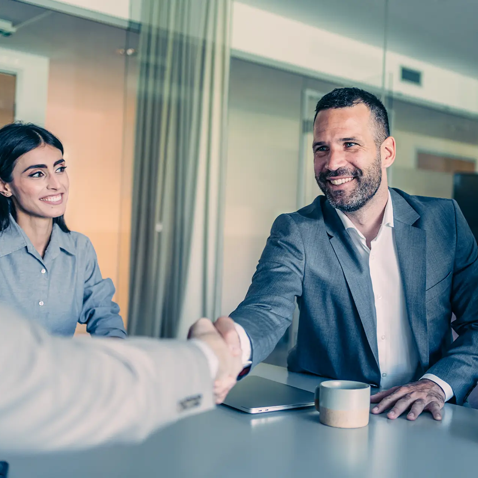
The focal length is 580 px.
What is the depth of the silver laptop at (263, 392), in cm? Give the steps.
Edges: (236, 383), (313, 405)
True size: about 18.8 cm
Apparent size = sqrt((313 - 236)^2 + (405 - 383)^2) = 80 px
Distance = focal length * true size / apparent size = 580 * 18.8 / 80 = 136.3 cm
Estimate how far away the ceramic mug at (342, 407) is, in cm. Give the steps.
Edges: (315, 404), (370, 404)
True size: about 11.0 cm
Apparent size = 370 - 315 = 55 px
Distance = focal length * true size / apparent size = 580 * 11.0 / 55 = 116.0 cm
